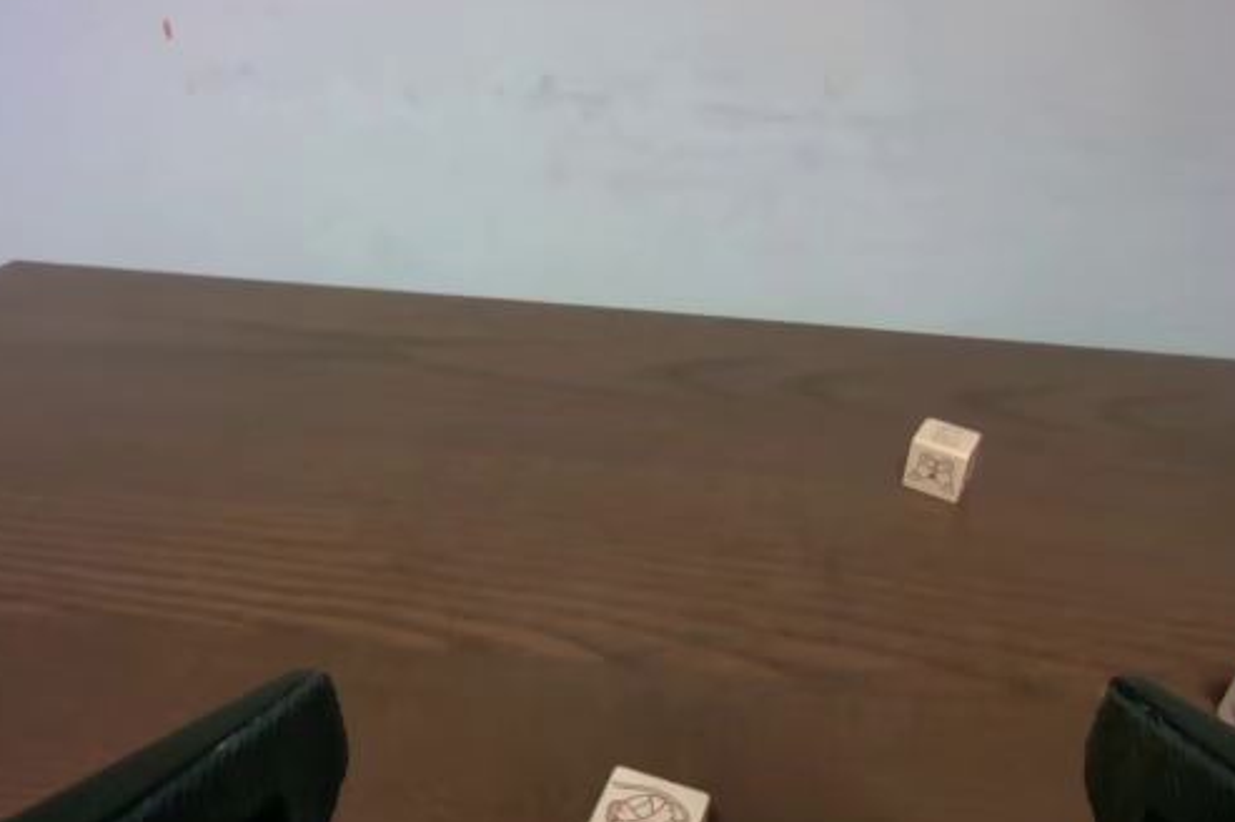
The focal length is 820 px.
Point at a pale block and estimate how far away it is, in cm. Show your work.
Location: (945, 442)
Edge pixels: (929, 492), (951, 427)
Span in the image = √((951 − 929)² + (492 − 427)²) = 69 px
Physical span ≈ 3.6 cm
Depth = focal length × physical span ÷ span in the image = 820 × 3.6 ÷ 69 = 42.8 cm
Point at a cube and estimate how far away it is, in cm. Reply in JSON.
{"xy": [650, 815], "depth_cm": 23.5}
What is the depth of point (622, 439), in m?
0.463
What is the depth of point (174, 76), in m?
0.576
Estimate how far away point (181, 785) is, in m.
0.068
